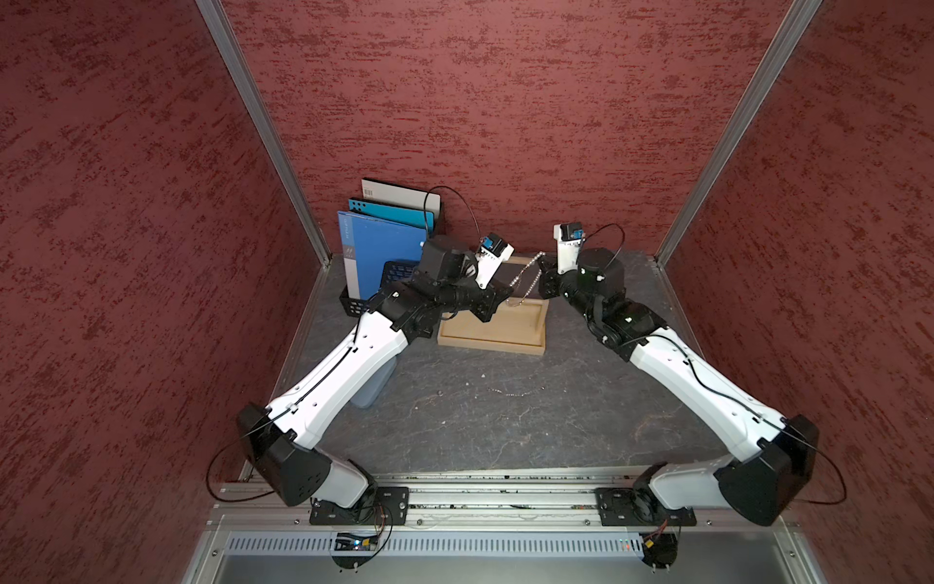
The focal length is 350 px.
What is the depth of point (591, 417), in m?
0.88
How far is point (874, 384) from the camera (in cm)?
59.8
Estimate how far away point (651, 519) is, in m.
0.67
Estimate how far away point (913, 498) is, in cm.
54.7
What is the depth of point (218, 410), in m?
0.76
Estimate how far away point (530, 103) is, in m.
0.86
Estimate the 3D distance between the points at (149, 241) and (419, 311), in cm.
50.4
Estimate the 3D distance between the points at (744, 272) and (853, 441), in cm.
41.1
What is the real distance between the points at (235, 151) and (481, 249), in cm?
64.9
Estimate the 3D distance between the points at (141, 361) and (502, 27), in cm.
92.1
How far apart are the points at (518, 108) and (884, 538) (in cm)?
107.2
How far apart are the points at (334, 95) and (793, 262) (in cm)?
110.9
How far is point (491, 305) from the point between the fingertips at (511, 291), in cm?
10.9
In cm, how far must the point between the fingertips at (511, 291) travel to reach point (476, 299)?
11.4
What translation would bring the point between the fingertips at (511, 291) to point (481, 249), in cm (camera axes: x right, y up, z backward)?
-5.9, 7.2, 9.8
